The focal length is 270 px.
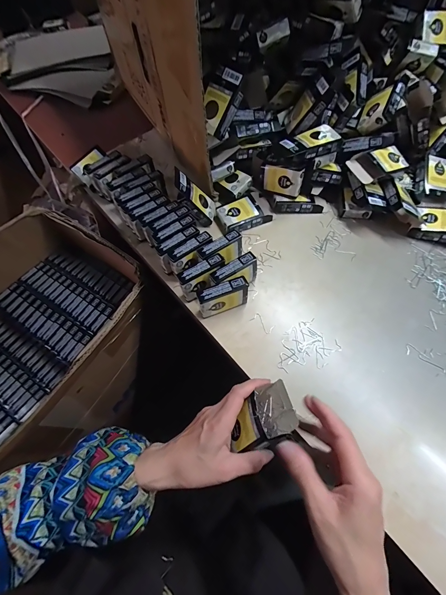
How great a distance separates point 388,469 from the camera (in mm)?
316

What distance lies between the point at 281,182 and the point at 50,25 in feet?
3.028

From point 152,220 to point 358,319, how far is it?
1.157ft

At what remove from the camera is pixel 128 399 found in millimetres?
699

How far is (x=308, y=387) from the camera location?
366 mm

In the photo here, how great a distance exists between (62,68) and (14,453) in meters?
0.796

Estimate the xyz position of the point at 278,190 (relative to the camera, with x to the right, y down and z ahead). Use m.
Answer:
(0.099, -0.191, 0.486)

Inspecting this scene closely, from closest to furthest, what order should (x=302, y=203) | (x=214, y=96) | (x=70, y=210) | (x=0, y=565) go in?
1. (x=0, y=565)
2. (x=214, y=96)
3. (x=302, y=203)
4. (x=70, y=210)

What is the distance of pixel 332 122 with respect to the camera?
1.522ft

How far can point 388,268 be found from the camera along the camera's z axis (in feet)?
1.448

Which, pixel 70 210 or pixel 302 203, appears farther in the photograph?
pixel 70 210

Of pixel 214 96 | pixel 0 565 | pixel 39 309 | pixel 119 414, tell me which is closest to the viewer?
pixel 0 565

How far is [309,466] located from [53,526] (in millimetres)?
269

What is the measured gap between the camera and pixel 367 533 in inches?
8.41

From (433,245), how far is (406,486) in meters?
0.369

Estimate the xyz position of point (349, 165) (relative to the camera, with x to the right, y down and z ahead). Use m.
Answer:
(0.214, -0.223, 0.462)

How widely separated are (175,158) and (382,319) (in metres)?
0.496

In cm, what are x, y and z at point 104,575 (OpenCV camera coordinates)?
(-12.1, 28.4, 27.9)

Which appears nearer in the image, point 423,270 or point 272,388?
point 272,388

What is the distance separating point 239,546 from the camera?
0.430 metres

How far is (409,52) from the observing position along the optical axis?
45.2 cm

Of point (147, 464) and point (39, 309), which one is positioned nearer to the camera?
point (147, 464)

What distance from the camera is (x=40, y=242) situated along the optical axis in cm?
64.9
